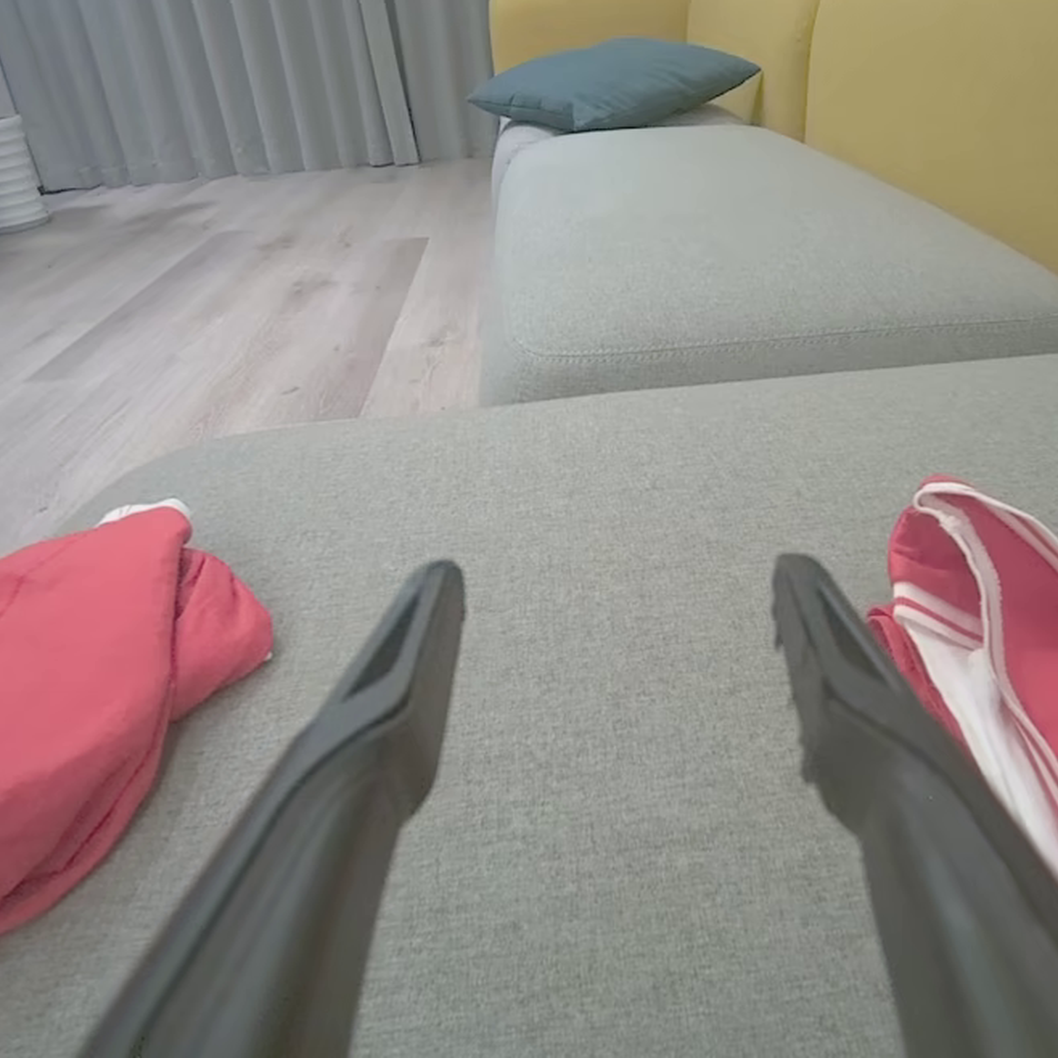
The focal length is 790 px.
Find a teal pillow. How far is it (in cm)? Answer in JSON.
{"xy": [624, 82], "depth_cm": 160.0}
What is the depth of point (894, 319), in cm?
67.1
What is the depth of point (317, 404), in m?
1.389
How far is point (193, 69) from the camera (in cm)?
324.6
